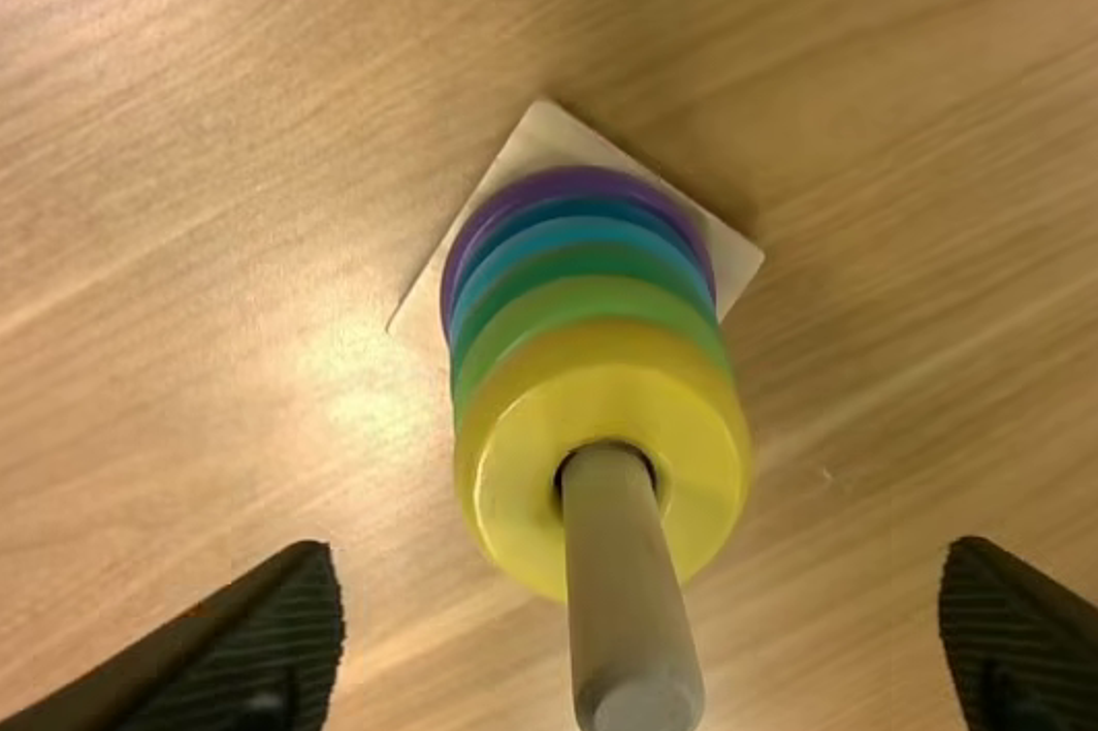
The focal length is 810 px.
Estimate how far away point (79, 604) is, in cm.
27.4
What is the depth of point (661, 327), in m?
0.144
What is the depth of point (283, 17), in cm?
22.8
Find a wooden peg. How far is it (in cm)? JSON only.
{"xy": [628, 618], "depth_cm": 9.3}
